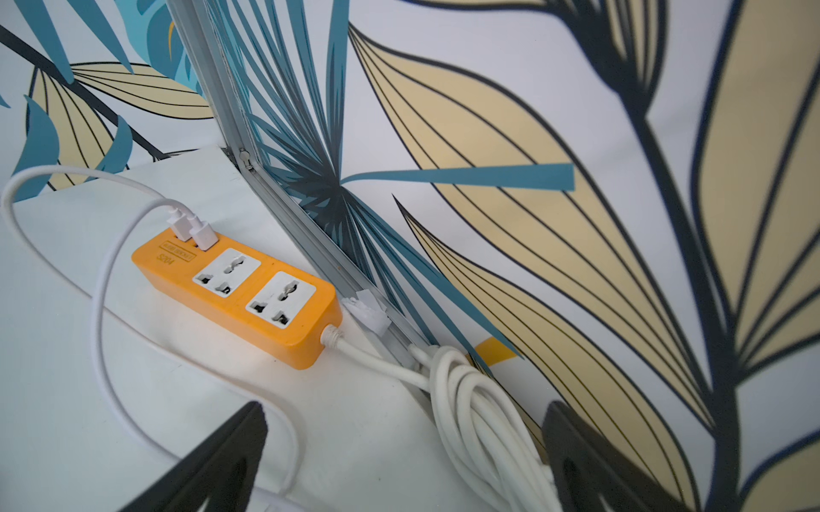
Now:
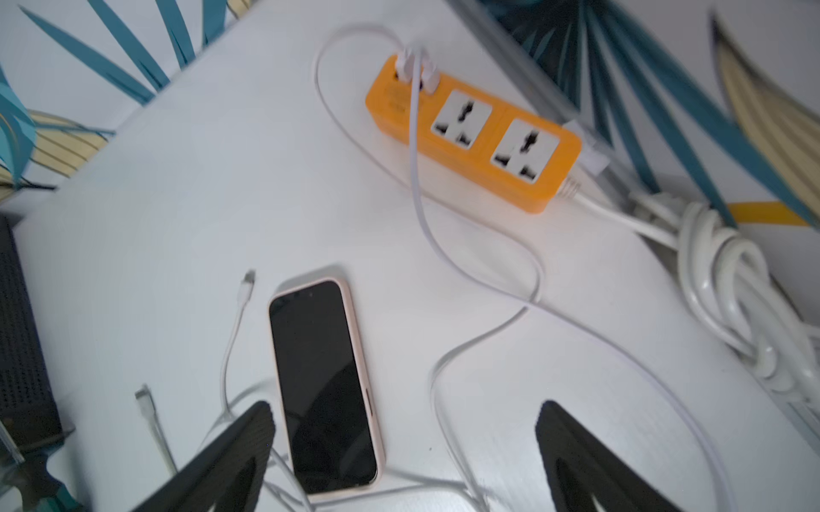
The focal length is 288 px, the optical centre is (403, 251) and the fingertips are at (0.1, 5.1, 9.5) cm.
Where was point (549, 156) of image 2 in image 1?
[304, 303]
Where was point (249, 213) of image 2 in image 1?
out of view
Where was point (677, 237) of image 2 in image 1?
[429, 378]
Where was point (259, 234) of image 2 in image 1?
out of view
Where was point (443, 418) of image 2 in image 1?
out of view
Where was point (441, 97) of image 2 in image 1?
[213, 253]
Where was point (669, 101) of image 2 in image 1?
[413, 270]
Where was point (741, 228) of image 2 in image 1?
[491, 370]
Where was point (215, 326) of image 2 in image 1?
out of view
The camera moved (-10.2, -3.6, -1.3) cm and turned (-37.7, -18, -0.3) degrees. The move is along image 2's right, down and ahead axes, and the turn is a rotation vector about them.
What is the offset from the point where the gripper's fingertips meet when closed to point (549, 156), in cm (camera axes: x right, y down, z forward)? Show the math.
Same point in image 1: (304, 303)
Lens distortion: small
With the camera's turn undone = (304, 303) rotated by (37.7, 18, 0.3) degrees = (396, 102)
Parallax in x = 396 - 549 = -153 px
Pixels from centre = 396 - 403 = -7 px
Depth = (focal length * move right - pixels from centre * move ahead) / parallax = (288 * (-10.2) - (-7) * (-1.3)) / (-153) = (-2937.6 - 9.1) / (-153) = -2946.7 / (-153) = 19.3 cm
Right of the camera ~ 9.8 cm
Down from the camera ~ -5.9 cm
Offset = (right, down, depth) - fingertips = (9.8, -5.9, 19.3) - (0.1, 5.1, 9.5) = (9.7, -11.0, 9.8) cm
Between the fingers? no
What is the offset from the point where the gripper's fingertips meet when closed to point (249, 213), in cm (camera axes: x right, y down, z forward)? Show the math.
Same point in image 1: out of view, so can't triangulate
Estimated depth ~ 28.4 cm
Right of the camera ~ -15.1 cm
Down from the camera ~ -3.5 cm
Offset = (right, down, depth) - fingertips = (-15.1, -3.5, 28.4) - (0.1, 5.1, 9.5) = (-15.2, -8.6, 18.9) cm
Between the fingers? no
